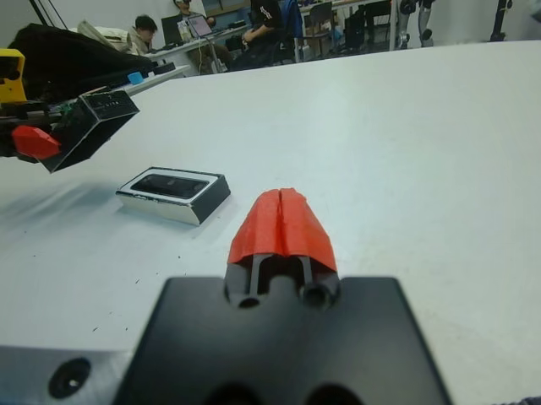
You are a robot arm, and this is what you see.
Need to know if the box near <187, 206> is further from the camera than the point at <463, 36>. Return JSON.
Answer: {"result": false}
The held lid near <89, 122>: less than 20 inches from camera? Return JSON.
Answer: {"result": true}
I'm trying to figure out if the point at <101, 315> or the point at <218, 92> is closer to the camera. Which? Return JSON.
Answer: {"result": "point at <101, 315>"}
Let me know the depth of the point at <292, 45>. [inches] Return JSON.
Answer: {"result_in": 101.8}
Where along the depth axis is the point at <433, 208>, counting from the camera? [inches] Return JSON.
Answer: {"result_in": 6.8}
